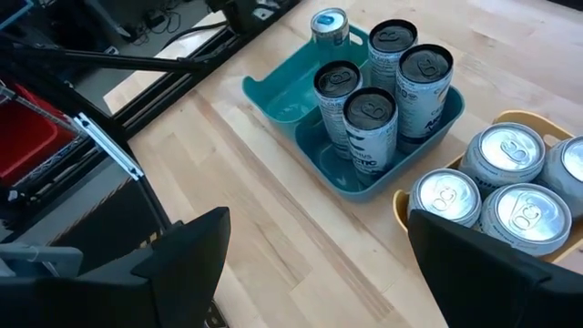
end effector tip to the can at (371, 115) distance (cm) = 22
